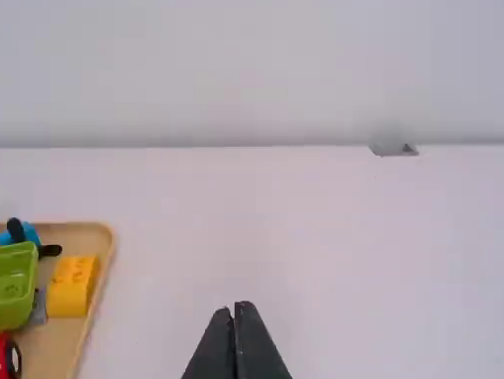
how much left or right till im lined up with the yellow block left: 132mm
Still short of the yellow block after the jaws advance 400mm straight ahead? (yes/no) no
